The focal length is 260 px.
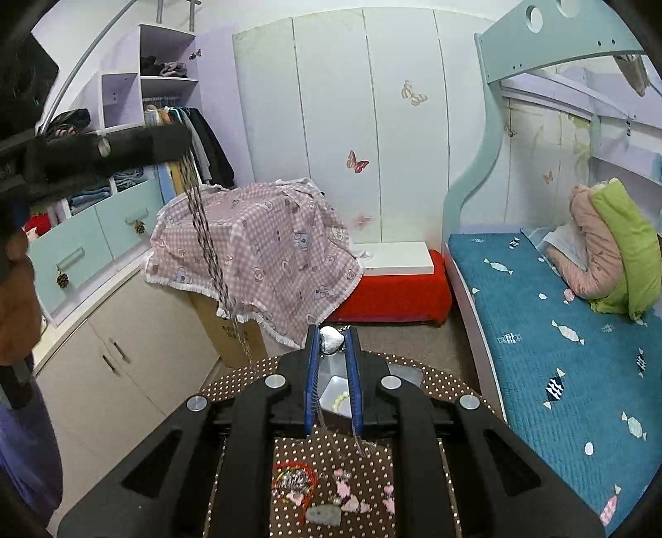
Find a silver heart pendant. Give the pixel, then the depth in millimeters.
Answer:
[331,339], 124 millimeters

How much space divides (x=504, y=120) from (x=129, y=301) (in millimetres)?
1982

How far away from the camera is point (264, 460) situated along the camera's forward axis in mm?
49

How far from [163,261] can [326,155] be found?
3.279 ft

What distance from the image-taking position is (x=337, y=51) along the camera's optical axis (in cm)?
100.0

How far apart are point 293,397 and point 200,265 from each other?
98.4 cm

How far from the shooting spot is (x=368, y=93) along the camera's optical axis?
110.9 cm

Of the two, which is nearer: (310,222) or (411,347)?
(310,222)

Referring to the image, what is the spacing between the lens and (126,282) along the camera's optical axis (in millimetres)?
727

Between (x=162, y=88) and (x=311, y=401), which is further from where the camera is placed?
(x=162, y=88)

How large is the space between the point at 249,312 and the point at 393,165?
104.9 centimetres

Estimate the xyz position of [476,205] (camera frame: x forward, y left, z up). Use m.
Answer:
(1.286, -0.848, 0.374)

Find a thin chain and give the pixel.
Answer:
(207, 240)

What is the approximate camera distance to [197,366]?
42.96 inches

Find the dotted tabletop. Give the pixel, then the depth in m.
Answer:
(373,459), 0.258 m

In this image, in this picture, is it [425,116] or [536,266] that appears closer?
[536,266]

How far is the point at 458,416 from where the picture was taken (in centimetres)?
6.1

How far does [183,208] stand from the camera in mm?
1014

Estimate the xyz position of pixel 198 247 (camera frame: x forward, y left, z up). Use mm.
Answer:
(873, 499, 84)

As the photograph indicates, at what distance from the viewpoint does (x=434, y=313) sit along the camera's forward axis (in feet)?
4.29
